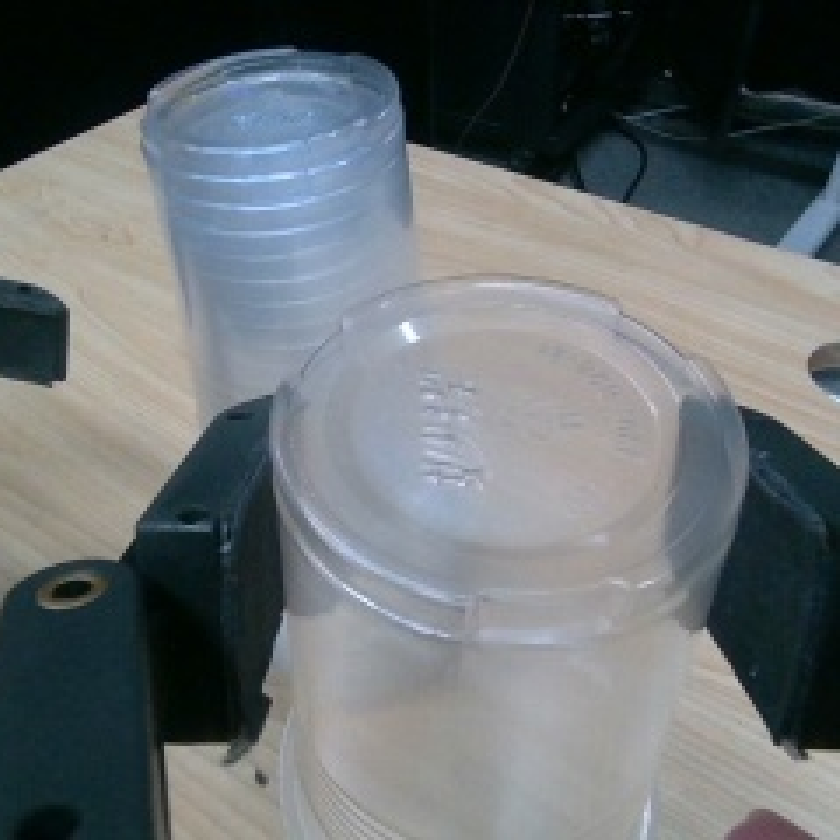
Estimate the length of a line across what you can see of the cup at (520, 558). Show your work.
True size ≈ 4.3 cm
Edge pixels: (285, 558), (722, 558)
Size in the image = 722 - 285 = 437 px
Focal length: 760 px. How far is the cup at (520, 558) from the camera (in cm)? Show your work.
Depth = focal length · true size / size in the image = 760 · 4.3 / 437 = 7.5 cm
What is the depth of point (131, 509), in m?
0.311
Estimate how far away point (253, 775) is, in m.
0.233
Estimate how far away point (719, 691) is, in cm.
24.6
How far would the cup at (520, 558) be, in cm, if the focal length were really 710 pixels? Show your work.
Depth = focal length · true size / size in the image = 710 · 4.3 / 437 = 7.0 cm
